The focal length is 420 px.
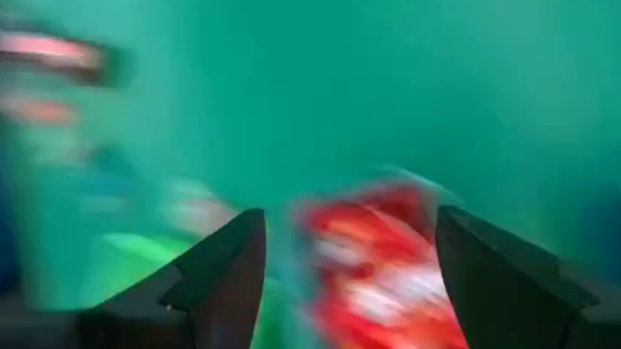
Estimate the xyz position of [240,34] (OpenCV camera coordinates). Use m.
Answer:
(-0.049, -0.098, 0.292)

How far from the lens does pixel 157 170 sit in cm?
32.7

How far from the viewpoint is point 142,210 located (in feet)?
1.104

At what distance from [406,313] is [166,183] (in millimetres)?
202

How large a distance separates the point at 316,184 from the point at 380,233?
6.2 centimetres

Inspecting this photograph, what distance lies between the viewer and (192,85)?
309mm

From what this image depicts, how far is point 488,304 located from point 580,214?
0.632ft

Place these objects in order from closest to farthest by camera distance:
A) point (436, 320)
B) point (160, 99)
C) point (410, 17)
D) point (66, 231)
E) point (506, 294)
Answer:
point (506, 294) < point (436, 320) < point (410, 17) < point (160, 99) < point (66, 231)

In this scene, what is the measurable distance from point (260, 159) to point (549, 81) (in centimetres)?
18.5

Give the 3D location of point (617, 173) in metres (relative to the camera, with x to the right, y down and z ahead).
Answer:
(0.167, -0.001, 0.228)

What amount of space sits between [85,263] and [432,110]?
311mm

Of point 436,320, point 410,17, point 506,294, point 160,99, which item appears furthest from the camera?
point 160,99

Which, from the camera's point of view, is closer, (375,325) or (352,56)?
(375,325)

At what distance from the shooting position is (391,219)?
0.240 m

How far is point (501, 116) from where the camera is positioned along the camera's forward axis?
0.243m

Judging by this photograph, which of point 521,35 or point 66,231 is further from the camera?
point 66,231

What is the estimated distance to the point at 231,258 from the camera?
7.7 centimetres

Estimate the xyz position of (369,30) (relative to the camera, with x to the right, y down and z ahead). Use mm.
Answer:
(37, -91, 263)

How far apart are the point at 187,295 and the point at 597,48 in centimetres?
25.1

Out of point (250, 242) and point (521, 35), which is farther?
point (521, 35)

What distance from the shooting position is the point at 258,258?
9.6 centimetres

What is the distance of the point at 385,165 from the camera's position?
26.9cm

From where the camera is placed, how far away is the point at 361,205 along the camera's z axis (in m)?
0.251
